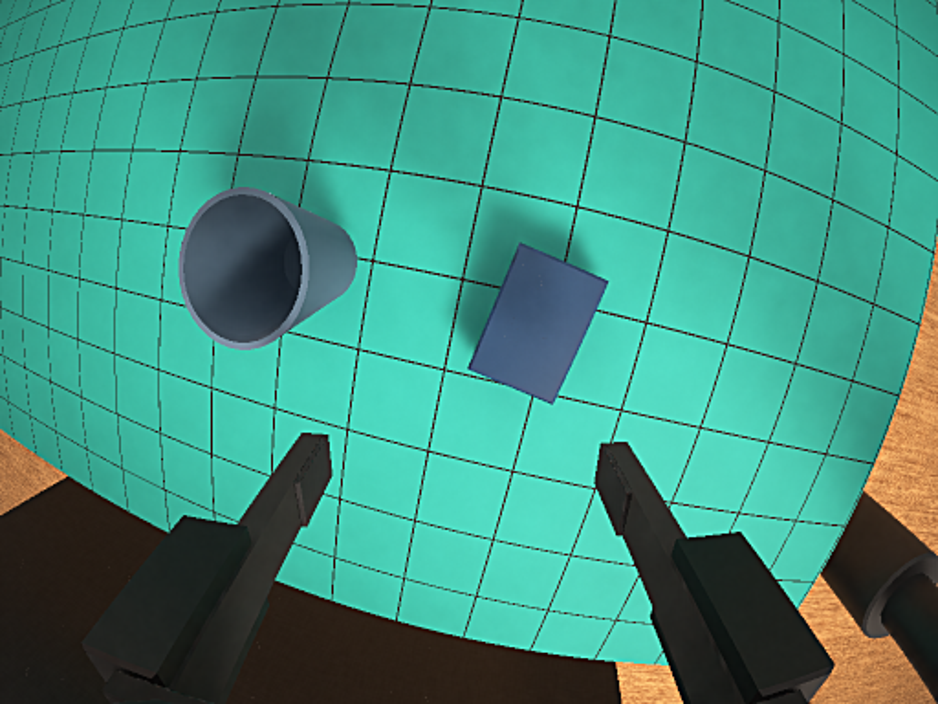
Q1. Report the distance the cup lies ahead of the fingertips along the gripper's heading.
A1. Around 0.093m

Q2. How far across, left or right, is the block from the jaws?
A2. 0.032m to the right

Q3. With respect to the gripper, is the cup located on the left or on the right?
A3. Left

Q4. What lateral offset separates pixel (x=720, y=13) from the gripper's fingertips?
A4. 0.143m to the right

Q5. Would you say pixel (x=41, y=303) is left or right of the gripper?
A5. Left

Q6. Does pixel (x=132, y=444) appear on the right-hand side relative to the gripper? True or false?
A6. False

